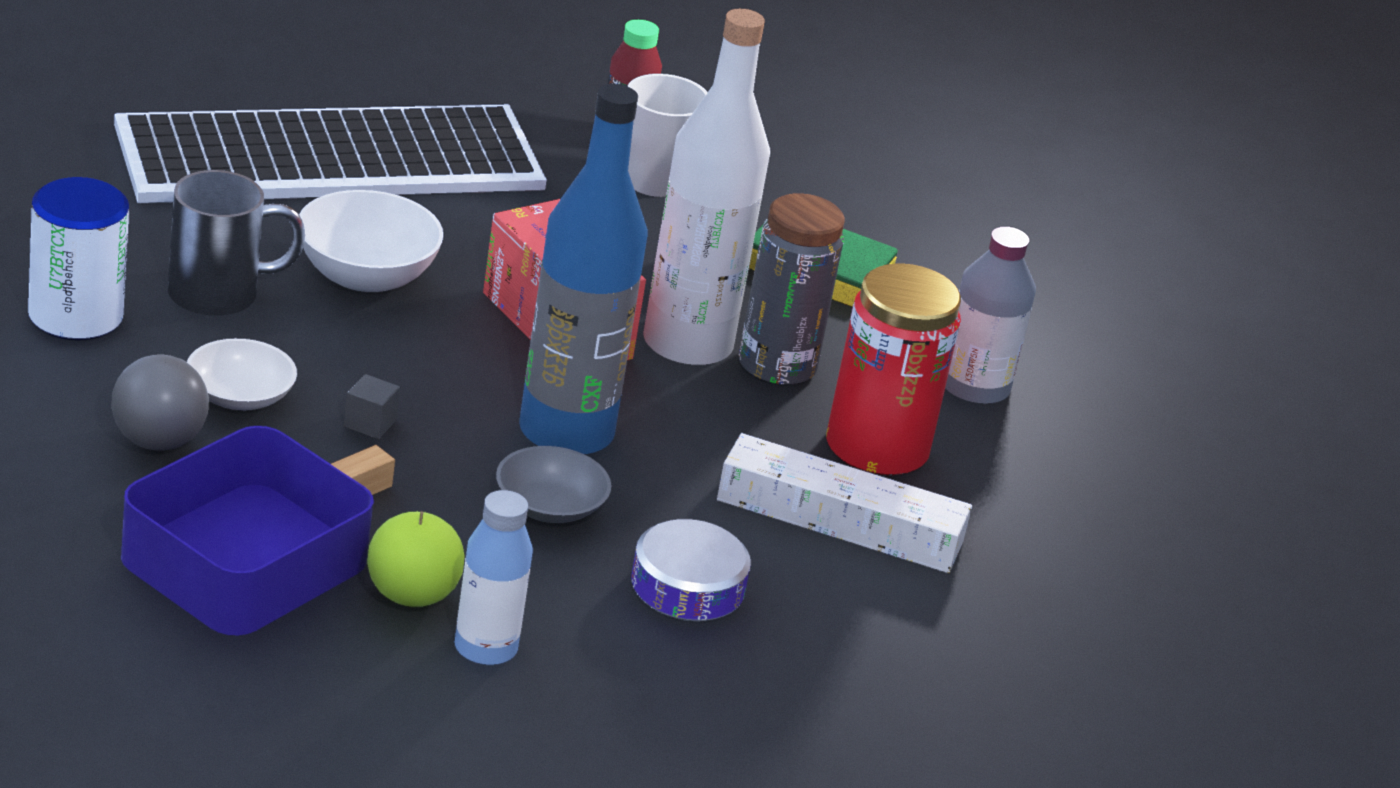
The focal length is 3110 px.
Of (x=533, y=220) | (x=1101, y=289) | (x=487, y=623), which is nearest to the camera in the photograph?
(x=487, y=623)

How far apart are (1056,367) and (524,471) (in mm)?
511

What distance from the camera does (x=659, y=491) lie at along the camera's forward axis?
2399 millimetres

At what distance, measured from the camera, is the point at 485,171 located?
2723mm

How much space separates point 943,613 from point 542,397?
35.2cm

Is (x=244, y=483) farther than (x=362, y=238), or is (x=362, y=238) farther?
(x=362, y=238)

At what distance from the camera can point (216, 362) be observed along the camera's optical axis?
7.987 ft

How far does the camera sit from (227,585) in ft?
7.080

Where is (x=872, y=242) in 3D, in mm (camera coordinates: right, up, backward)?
(150, 132, -2701)

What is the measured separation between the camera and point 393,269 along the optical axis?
2523 mm

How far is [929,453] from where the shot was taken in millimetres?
2478

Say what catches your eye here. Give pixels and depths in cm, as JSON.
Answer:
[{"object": "keyboard", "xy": [333, 150], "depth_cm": 271.8}]

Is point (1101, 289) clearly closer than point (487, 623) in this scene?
No

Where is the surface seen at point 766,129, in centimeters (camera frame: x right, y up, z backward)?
(6.2, 24.6, -289.4)

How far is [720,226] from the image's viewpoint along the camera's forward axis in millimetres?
2477

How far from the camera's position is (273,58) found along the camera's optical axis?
286.5 cm

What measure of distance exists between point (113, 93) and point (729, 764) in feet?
3.207

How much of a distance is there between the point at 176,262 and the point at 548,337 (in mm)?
333
